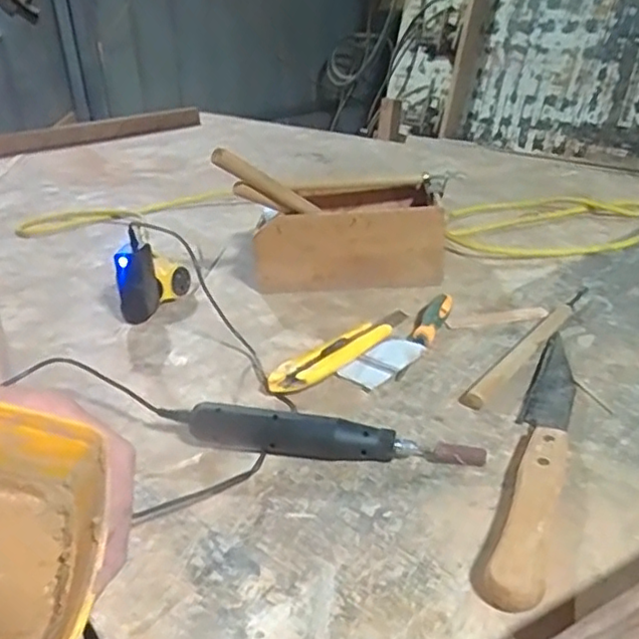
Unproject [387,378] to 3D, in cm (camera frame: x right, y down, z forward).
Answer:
(5.5, 4.8, 52.6)

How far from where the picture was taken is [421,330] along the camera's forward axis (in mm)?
581

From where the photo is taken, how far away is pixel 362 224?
2.241 ft

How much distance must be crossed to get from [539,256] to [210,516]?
513 millimetres

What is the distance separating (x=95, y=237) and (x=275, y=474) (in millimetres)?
655

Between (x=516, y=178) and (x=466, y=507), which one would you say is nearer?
(x=466, y=507)

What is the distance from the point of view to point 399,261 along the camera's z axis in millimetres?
700

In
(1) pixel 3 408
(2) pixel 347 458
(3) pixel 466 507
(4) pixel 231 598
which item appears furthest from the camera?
(2) pixel 347 458

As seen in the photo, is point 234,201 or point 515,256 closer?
point 515,256

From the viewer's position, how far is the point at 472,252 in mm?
789

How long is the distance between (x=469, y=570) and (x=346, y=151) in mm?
1174

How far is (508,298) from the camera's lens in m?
0.669

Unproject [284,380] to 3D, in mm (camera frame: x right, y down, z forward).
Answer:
(-28, 49, 520)

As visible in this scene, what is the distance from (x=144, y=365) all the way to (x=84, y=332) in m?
0.116

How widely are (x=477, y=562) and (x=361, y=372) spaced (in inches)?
8.44

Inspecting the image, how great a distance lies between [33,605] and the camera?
0.265 meters

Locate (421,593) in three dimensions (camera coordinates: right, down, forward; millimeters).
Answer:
(53, 143, 340)

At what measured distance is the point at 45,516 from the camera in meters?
0.295

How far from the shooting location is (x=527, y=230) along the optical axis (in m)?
0.843

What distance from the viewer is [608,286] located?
670mm

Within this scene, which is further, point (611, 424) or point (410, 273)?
point (410, 273)

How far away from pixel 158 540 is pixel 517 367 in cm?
31.1

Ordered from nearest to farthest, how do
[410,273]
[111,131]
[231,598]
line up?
[231,598] < [410,273] < [111,131]
